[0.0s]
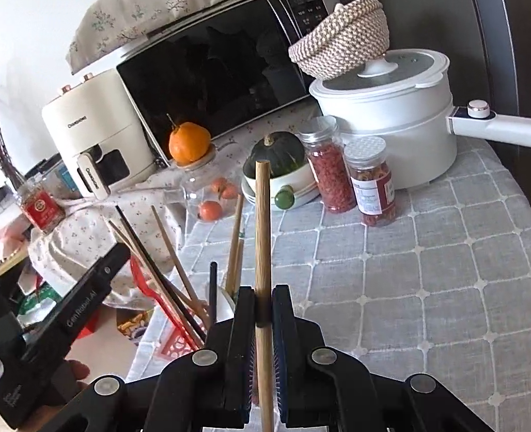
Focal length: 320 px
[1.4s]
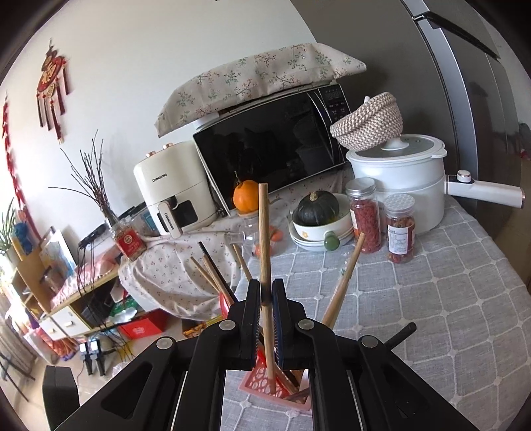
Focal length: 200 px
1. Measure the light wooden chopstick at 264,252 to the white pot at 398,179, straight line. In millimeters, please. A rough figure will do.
About 312 mm
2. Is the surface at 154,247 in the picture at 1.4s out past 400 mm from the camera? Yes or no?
Yes
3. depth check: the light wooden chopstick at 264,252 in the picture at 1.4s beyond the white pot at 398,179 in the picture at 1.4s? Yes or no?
No
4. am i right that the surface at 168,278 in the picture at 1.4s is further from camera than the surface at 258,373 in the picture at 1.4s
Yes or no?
Yes
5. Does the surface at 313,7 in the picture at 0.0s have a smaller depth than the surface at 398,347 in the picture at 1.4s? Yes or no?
No
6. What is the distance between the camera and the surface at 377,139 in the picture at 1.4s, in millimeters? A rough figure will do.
About 321 mm
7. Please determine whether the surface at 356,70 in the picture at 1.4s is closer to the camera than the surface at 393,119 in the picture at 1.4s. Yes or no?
No
